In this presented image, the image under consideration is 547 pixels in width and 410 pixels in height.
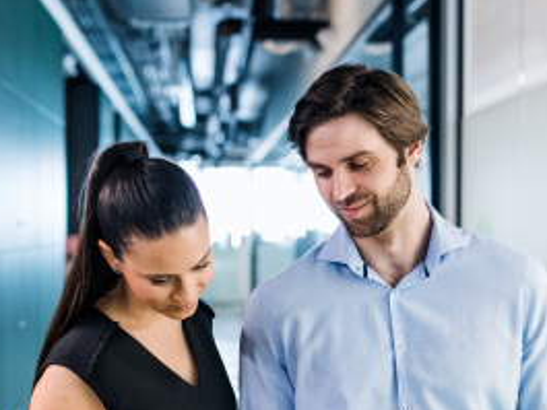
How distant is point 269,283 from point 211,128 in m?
16.4

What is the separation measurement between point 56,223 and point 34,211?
83cm

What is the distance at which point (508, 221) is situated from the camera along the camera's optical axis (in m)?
3.49

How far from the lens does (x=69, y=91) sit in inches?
361

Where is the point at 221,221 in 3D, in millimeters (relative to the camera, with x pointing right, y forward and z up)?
(-989, 18295, -324)

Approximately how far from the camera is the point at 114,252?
1.48 metres

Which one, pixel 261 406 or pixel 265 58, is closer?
pixel 261 406

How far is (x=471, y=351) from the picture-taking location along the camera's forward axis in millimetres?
1514

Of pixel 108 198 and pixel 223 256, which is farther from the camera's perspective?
pixel 223 256

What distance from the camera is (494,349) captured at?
1.51 metres

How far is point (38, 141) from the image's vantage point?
5.29 m

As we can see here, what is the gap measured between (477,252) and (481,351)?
176 millimetres

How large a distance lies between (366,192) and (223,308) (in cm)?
1636

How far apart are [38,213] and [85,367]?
13.4 feet

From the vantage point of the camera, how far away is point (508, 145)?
3.50 m

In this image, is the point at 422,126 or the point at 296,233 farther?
the point at 296,233

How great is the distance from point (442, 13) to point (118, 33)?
4877 mm

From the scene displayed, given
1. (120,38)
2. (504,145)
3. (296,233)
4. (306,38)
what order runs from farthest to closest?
1. (296,233)
2. (120,38)
3. (306,38)
4. (504,145)

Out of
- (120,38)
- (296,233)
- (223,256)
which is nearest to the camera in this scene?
(120,38)

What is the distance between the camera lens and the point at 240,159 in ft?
71.5

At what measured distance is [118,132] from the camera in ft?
39.2

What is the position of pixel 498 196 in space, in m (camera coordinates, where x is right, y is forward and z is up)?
(0.86, 3.62, 0.03)

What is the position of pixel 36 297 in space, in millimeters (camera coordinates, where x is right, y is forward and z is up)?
(-1326, 5310, -520)
